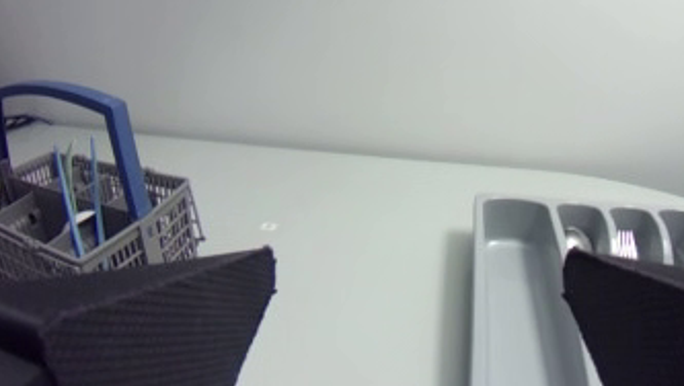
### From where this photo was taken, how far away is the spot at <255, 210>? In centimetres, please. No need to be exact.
61 centimetres, roughly.

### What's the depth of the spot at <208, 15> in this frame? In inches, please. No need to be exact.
Approximately 30 inches.

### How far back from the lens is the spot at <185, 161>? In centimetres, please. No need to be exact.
Around 76 centimetres.

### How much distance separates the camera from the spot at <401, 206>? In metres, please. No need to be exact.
Roughly 0.62 metres from the viewpoint.

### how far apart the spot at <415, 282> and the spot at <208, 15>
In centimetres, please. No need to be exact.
Just about 59 centimetres.

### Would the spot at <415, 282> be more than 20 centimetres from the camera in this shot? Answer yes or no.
Yes

